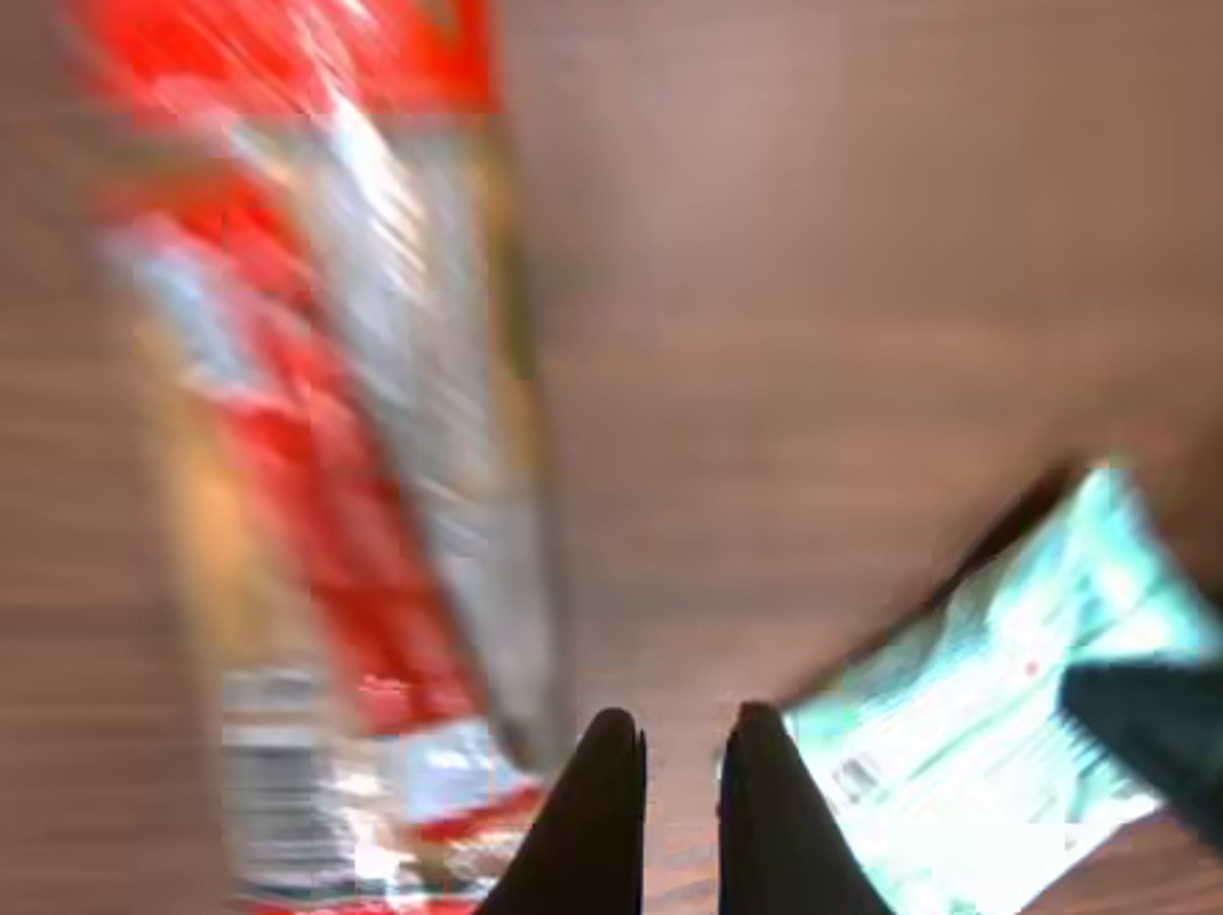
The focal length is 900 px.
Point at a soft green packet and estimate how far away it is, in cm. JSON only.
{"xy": [977, 794], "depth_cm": 23.7}
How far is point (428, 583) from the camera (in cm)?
19.3
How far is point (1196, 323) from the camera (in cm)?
23.9
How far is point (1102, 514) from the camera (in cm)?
23.0
